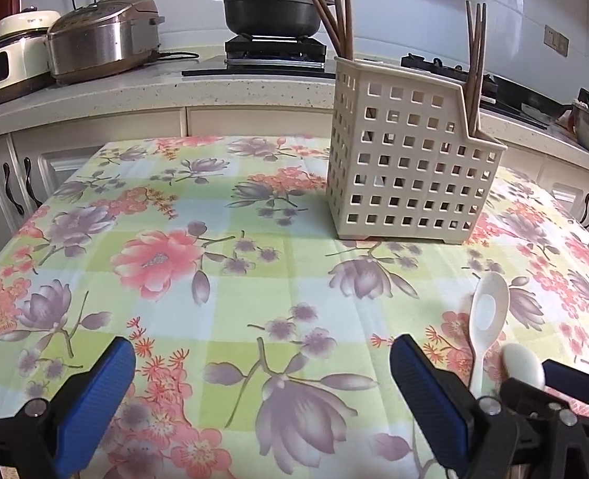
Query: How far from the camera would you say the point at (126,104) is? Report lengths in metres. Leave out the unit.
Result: 0.424
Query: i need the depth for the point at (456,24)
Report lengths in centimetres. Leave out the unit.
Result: 85.0
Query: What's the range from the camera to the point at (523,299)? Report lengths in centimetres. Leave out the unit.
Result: 23.7
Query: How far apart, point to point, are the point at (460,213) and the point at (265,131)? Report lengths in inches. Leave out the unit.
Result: 13.1
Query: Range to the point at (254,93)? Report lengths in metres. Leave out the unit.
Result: 0.439
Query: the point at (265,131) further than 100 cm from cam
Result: no
